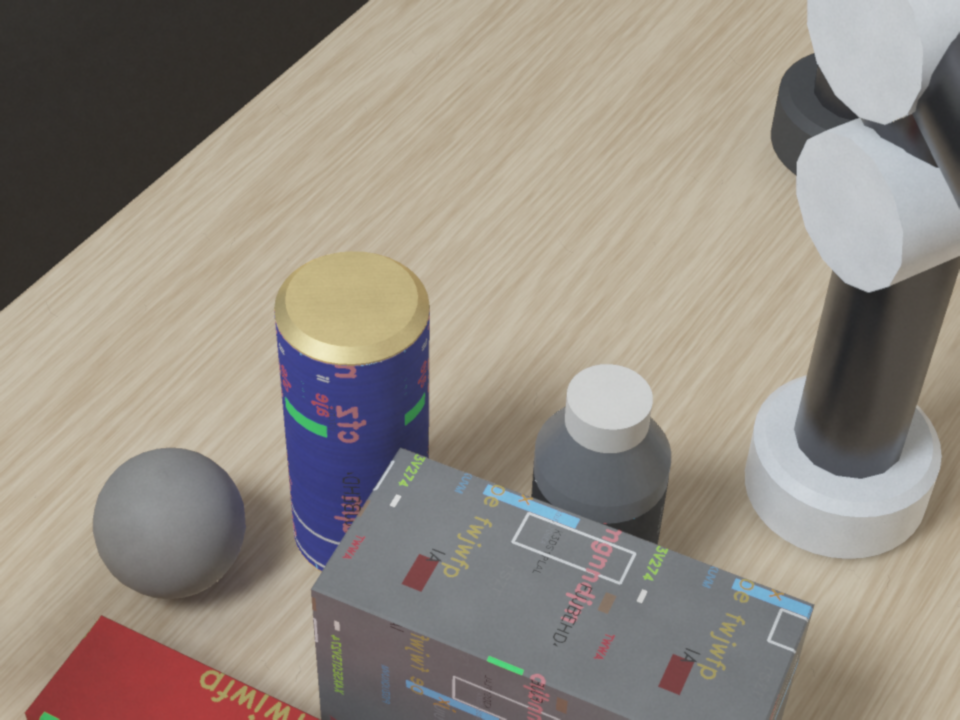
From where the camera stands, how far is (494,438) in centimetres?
74.7

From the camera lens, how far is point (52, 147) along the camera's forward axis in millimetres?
936

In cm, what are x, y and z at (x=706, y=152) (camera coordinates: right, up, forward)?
(10.9, 10.0, 86.8)

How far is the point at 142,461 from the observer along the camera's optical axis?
0.666 meters

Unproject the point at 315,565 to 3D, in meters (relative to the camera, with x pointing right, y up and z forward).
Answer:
(-0.063, -0.079, 0.694)

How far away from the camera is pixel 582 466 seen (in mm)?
635

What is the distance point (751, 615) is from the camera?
22.79 inches

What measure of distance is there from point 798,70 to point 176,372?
0.327 metres

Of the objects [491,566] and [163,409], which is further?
[163,409]

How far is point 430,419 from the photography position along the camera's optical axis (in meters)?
0.753

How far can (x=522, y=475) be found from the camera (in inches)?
28.91

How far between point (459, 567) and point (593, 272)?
25.5 centimetres

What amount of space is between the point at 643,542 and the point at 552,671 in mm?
59

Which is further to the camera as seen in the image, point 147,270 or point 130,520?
point 147,270

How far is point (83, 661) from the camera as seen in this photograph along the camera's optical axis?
2.058 feet

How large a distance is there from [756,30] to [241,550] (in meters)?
0.409

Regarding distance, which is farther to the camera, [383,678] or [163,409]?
[163,409]
